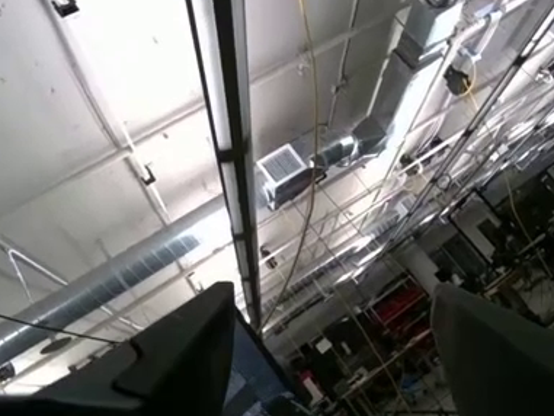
From the camera's point of view, is the point at (288, 328) more than 2.3 meters away?
(a) No (b) Yes
Answer: (b)
farther from camera: the point at (322, 19) or the point at (74, 106)?
(a) the point at (322, 19) (b) the point at (74, 106)
Answer: (a)
Can you tell if the point at (415, 168) is more than 3.6 meters away from the camera?
(a) Yes (b) No
Answer: (a)
what depth is the point at (548, 160) at
(a) 5.59 meters (b) 2.70 meters
Answer: (a)
Answer this for the image: the point at (383, 5) closer to the camera than the point at (170, 220)?
(a) Yes (b) No
Answer: (a)
Give the 3D distance separating the point at (415, 168) and the point at (288, 328).
(a) 2.42 meters (b) 5.03 meters
Answer: (a)
So how far is the point at (383, 5) from the point at (74, 106)?
(a) 1.36 meters (b) 0.81 meters (c) 2.27 meters
Answer: (c)
